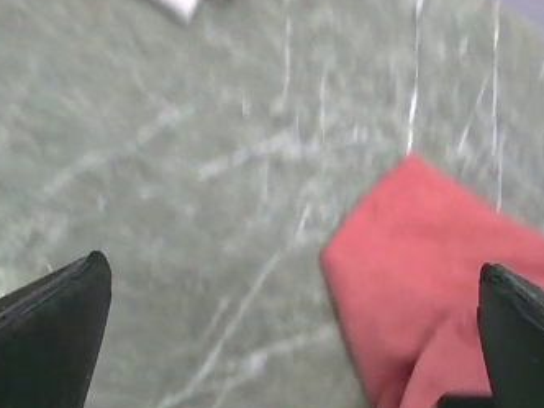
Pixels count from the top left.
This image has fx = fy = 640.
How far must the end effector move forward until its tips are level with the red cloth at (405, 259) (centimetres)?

20.9 cm

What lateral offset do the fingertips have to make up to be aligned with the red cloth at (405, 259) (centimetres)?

7.4 cm to the right

